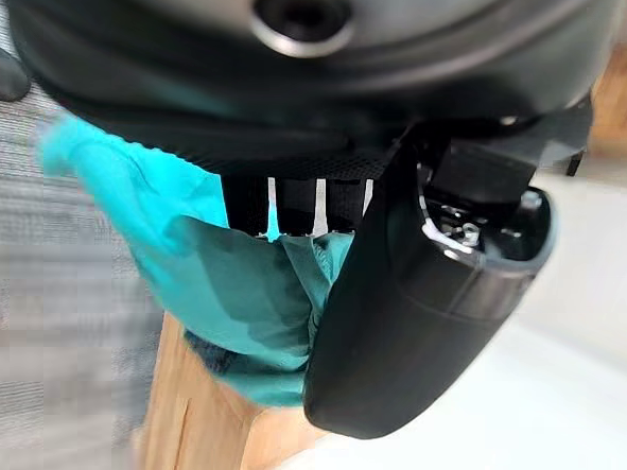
proximity winner the surface at (241,326) vs the surface at (377,131): surface at (377,131)
3D dist the surface at (253,213) to the surface at (377,131) (mm): 71
which farther the surface at (79,241) or the surface at (437,244): surface at (79,241)
